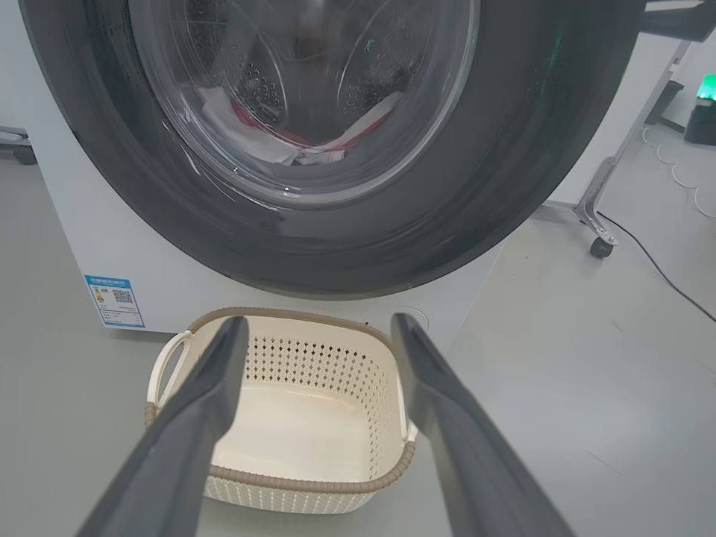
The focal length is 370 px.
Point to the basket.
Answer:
(314, 485)

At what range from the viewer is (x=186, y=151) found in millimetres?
337

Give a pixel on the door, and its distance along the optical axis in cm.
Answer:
(135, 201), 33.7 cm

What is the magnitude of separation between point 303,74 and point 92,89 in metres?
0.204

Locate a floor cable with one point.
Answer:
(699, 307)

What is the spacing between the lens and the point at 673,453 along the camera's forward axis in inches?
23.13

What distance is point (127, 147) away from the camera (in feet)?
1.036

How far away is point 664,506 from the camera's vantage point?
0.510m

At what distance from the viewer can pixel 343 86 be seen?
385 millimetres

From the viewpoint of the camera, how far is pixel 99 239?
0.407 meters

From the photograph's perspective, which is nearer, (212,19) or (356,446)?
(212,19)

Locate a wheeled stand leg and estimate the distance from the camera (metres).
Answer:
(602, 242), 1.002 metres

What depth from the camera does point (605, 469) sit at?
1.752 ft

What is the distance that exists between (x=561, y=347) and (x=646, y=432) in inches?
6.75

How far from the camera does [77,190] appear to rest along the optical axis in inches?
14.38

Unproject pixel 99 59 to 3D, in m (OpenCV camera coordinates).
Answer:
(-0.220, -0.180, 0.280)

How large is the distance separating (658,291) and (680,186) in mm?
938

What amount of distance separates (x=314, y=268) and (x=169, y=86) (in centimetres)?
22.5

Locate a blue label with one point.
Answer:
(113, 300)

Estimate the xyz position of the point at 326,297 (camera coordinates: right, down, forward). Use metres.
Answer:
(-0.031, 0.029, 0.355)

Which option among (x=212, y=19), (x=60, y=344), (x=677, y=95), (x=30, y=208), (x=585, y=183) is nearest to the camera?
(x=212, y=19)
